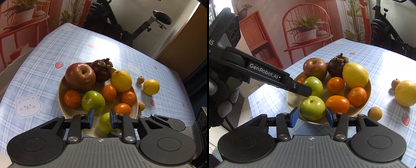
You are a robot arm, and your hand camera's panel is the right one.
Q: At what distance from the camera does the green apple at x=312, y=107 appear?
A. 12.5 cm B. 7.2 cm
A: A
Q: distance from the plate at x=369, y=89 to the green apple at x=312, y=107?
A. 3.2 cm B. 5.9 cm C. 1.7 cm D. 11.0 cm
A: D
Q: How far does the camera sit from the plate at x=369, y=89?
A. 27.8 cm B. 15.6 cm
A: B
Q: What is the distance between the camera and the point at x=257, y=84?
A. 101.9 cm B. 218.1 cm
A: A
Q: Which sits further from the lens, the point at x=324, y=111 or the point at x=281, y=54?
A. the point at x=324, y=111 B. the point at x=281, y=54
A: B
Q: Camera-wise, the point at x=259, y=43 or the point at x=380, y=116, which is closer?
A. the point at x=259, y=43 B. the point at x=380, y=116
A: B
